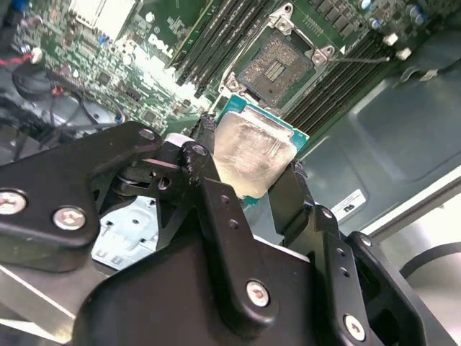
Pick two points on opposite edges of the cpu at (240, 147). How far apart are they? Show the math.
True size ≈ 4.1 cm
Edge pixels: (215, 132), (282, 172)
Size in the image = √((282 − 215)² + (172 − 132)²) = 78 px
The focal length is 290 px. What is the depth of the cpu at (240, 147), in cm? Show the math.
Depth = focal length × true size ÷ size in the image = 290 × 4.1 ÷ 78 = 15.2 cm
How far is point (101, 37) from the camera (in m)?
0.268
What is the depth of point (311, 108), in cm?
30.1
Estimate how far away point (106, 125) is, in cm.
30.3
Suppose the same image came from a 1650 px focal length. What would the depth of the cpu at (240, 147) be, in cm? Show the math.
Depth = focal length × true size ÷ size in the image = 1650 × 4.1 ÷ 78 = 86.7 cm
